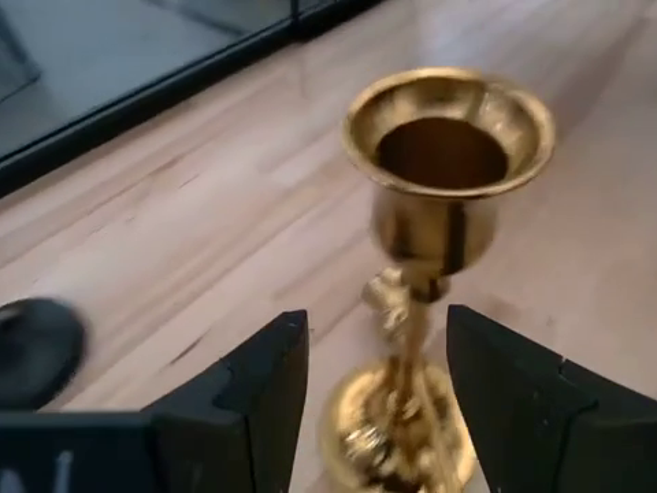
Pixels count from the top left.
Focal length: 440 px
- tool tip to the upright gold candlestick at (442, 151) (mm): 48
